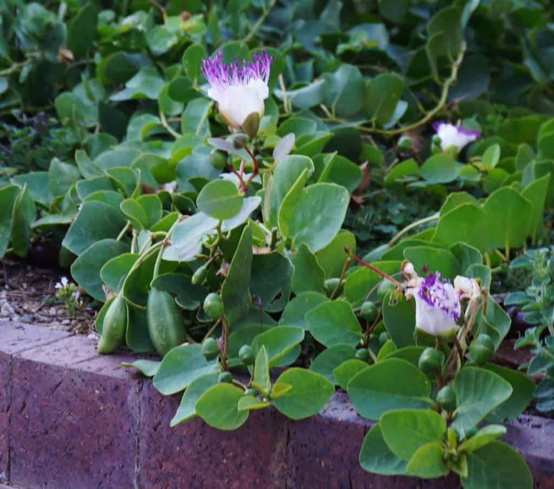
### For the elongated green fruit near <164, 321>, is its width over 0.04 m? Answer yes or no.
no

### depth from camera for the elongated green fruit near <164, 321>
(in m) Roughly is fine. Answer in a sentence.
The depth of the elongated green fruit near <164, 321> is 0.74 m.

### What's the physical length of the green leaf near <238, 280>, in m? Roughly is fine. Answer in a sentence.
The maximum extent of the green leaf near <238, 280> is roughly 0.07 m.

